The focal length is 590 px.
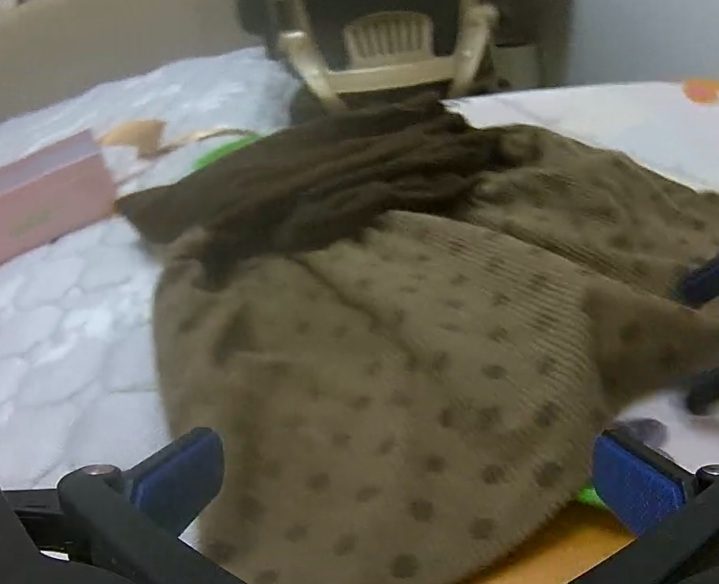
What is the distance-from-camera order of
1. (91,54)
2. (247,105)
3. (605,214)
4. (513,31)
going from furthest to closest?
(513,31) → (91,54) → (247,105) → (605,214)

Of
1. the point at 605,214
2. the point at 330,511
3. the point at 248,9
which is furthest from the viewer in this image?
the point at 248,9

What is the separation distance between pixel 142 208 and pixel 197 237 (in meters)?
0.116

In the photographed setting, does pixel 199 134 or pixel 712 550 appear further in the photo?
pixel 199 134

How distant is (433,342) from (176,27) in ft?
4.840

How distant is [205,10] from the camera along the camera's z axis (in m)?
1.408

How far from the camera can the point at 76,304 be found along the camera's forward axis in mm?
416

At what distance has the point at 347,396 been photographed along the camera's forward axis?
0.260 meters

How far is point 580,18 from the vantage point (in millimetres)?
1589

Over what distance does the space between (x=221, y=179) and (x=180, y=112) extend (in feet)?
1.849

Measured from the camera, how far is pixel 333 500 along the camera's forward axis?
0.217 meters

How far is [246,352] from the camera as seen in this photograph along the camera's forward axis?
0.937 feet

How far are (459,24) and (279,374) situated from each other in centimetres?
115.8

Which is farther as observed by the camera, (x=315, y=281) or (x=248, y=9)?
(x=248, y=9)

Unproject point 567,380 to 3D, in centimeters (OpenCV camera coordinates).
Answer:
(8.2, 3.5, 22.1)

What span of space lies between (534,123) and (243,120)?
427 mm

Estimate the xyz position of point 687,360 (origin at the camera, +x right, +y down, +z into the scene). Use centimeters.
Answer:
(14.2, 3.0, 22.7)

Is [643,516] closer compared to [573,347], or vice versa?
[643,516]

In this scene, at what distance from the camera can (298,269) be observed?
1.141 feet

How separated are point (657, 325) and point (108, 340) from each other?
32.4 cm

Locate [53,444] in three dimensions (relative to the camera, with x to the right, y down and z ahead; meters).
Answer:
(-0.169, 0.082, 0.285)

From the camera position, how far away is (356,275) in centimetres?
31.8

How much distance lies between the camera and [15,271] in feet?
1.636
